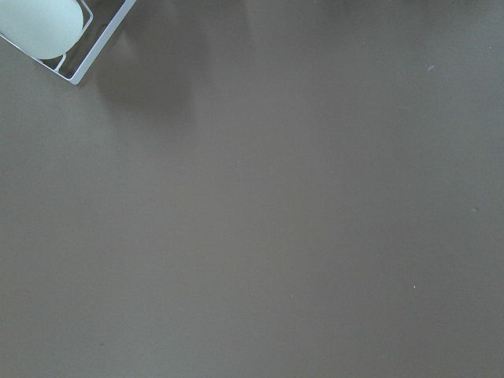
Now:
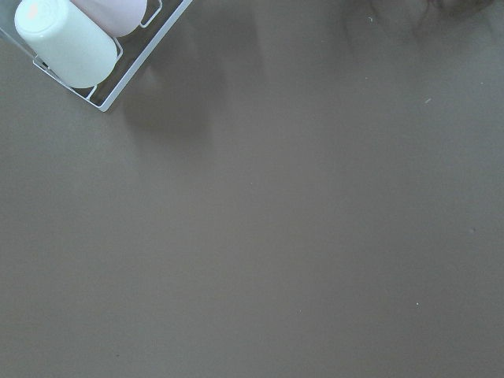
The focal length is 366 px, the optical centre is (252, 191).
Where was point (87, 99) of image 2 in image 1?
[56, 71]
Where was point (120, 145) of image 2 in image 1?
[95, 121]
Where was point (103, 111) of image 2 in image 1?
[74, 84]
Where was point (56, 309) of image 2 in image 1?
[36, 298]
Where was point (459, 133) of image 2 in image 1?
[463, 103]
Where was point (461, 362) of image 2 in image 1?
[458, 345]
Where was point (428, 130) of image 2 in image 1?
[430, 100]
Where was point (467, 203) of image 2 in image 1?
[470, 180]
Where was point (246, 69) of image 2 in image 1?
[231, 34]
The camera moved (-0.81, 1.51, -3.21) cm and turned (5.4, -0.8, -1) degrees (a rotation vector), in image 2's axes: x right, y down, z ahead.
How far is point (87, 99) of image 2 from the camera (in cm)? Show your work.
Match in image 1: (56, 71)
Lens distortion: small
Corrected for the turn = (56, 71) rotated by (-5.4, 0.8, 1) degrees = (69, 106)
Shift in x = 69 − 87 = -18 px
Pixels from centre = 69 − 252 = -183 px
Depth = (focal length × move right − pixels from centre × move ahead) ÷ shift = (366 × (-0.81) − (-183) × (-3.21)) ÷ (-18) = (-296.46 − 587.43) ÷ (-18) = -883.89 ÷ (-18) = 49.1 cm
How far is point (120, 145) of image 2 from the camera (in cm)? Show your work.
Match in image 1: (95, 121)
Lens distortion: small
Corrected for the turn = (95, 121) rotated by (-5.4, 0.8, 1) degrees = (104, 154)
Shift in x = 104 − 120 = -16 px
Pixels from centre = 104 − 252 = -148 px
Depth = (focal length × move right − pixels from centre × move ahead) ÷ shift = (366 × (-0.81) − (-148) × (-3.21)) ÷ (-16) = (-296.46 − 475.08) ÷ (-16) = -771.54 ÷ (-16) = 48.2 cm
